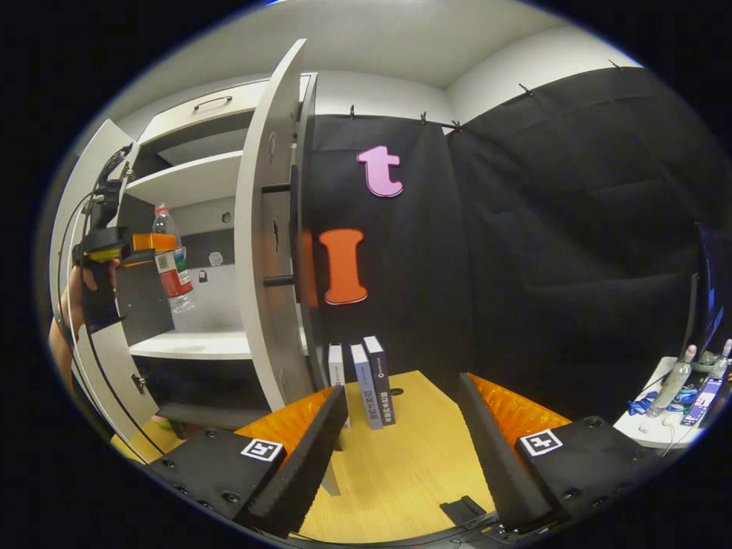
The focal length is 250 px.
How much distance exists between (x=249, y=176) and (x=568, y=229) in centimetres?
89.3

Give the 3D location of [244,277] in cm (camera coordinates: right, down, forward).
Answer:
(-10.5, 0.3, 19.0)

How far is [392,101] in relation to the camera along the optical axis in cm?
114.2

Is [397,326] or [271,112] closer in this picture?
[271,112]

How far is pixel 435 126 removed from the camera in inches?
41.76

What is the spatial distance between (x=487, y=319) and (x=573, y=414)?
24.36 inches

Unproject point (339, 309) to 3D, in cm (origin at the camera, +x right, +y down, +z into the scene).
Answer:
(-10.4, 15.5, 93.4)

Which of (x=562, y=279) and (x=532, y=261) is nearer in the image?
(x=562, y=279)

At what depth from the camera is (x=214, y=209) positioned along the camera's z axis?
67.2cm

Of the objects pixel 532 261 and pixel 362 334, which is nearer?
pixel 532 261

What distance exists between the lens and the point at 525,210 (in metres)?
0.76

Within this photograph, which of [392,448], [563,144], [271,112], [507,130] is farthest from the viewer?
[507,130]

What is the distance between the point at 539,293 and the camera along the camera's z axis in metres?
0.72

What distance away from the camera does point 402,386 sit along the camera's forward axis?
80.8 centimetres

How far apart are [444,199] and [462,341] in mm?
746

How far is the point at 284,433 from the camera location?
0.272 ft

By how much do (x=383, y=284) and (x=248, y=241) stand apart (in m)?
0.80

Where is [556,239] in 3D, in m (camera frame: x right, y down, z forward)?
(0.657, -0.145, 0.653)

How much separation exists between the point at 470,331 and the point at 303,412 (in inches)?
41.81

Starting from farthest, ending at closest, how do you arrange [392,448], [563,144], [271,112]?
[563,144] → [392,448] → [271,112]

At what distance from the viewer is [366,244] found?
0.96m

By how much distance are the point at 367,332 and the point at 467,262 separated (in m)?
0.56

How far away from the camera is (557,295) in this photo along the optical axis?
653 mm
